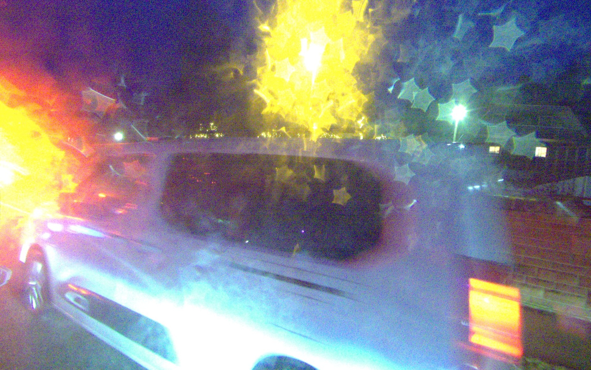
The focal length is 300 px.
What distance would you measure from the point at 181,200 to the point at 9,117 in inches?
1548

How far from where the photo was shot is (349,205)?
1382 millimetres

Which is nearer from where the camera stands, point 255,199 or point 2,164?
point 255,199

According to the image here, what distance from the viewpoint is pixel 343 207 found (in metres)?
1.37

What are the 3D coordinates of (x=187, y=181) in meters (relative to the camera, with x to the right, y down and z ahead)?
(-0.73, -0.08, 2.03)

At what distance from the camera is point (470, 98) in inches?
46.8

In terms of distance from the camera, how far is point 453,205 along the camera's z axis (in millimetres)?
1231

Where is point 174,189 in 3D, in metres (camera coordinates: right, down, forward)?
(-0.84, -0.02, 2.07)

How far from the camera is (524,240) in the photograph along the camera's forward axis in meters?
1.06

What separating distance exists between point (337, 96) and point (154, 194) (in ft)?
4.58

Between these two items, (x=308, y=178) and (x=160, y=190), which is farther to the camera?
(x=160, y=190)

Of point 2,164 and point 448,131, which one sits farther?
point 2,164

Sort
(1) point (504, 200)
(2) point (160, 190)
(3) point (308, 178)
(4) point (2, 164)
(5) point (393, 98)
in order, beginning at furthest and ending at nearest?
(4) point (2, 164)
(2) point (160, 190)
(3) point (308, 178)
(5) point (393, 98)
(1) point (504, 200)

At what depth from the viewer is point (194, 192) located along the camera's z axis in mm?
1981

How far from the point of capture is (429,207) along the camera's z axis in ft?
3.74

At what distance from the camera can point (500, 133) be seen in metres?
1.16

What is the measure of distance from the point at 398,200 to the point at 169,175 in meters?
1.59

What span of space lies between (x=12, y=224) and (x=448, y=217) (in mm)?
9022

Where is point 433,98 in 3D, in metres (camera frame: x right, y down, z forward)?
(0.56, -0.37, 1.25)

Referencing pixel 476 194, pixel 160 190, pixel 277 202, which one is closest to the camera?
pixel 476 194

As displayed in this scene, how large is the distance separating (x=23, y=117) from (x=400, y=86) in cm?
4017

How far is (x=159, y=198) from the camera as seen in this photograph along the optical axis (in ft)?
6.85

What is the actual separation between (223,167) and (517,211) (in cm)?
149
